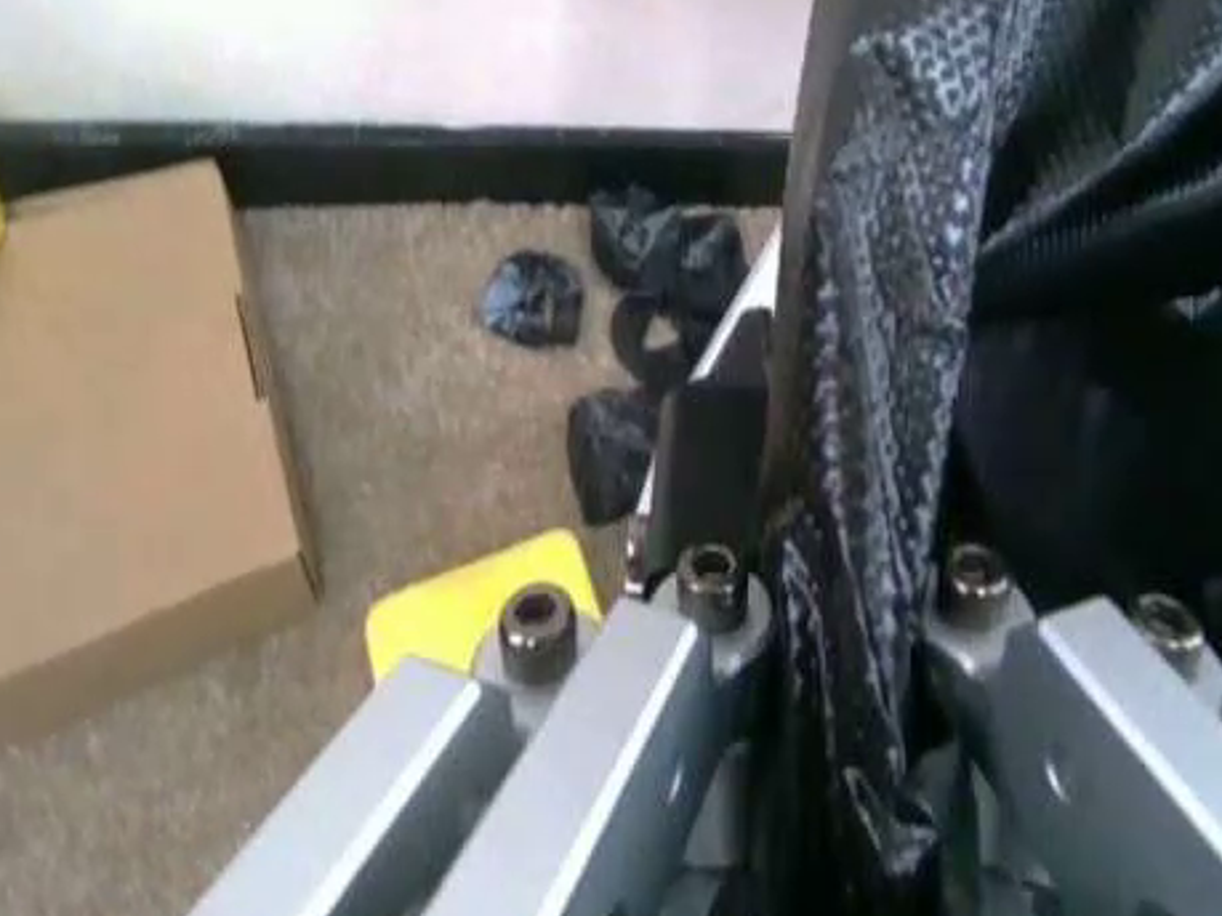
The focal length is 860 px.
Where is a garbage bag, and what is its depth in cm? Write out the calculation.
Pixel: (533, 299)
Edges: (483, 299), (581, 299)
Apparent size = 581 - 483 = 98 px
Real size ≈ 6.2 cm
Distance from the camera = focal length × real size / apparent size = 860 × 6.2 / 98 = 54.4 cm
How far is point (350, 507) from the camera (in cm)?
47.6
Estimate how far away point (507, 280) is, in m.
0.550
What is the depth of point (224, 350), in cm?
43.2
